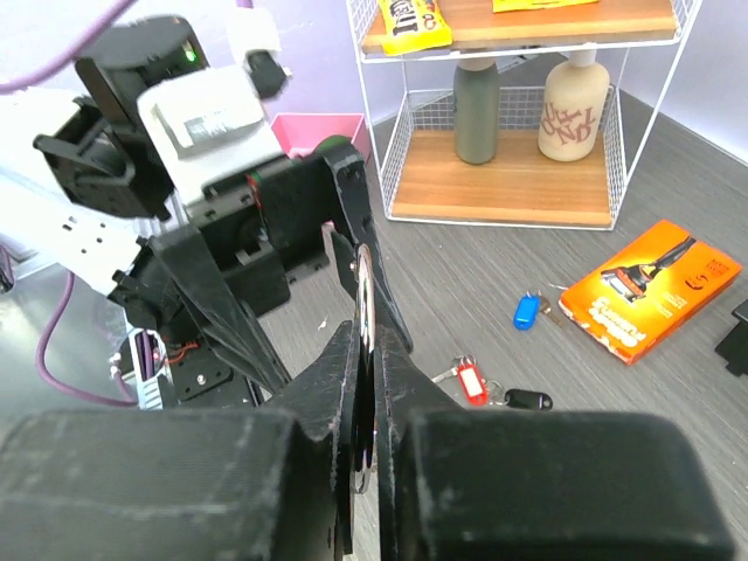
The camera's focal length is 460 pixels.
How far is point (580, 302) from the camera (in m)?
0.509
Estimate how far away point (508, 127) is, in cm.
71.2
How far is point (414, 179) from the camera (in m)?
0.683
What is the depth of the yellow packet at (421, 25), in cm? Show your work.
Actual span ≈ 5.8 cm
Opposite edges: (386, 28), (447, 24)
Span in the image = √((447 − 386)² + (28 − 24)²) = 61 px
Distance from the camera = focal length × actual span / span in the image = 460 × 5.8 / 61 = 43.7 cm
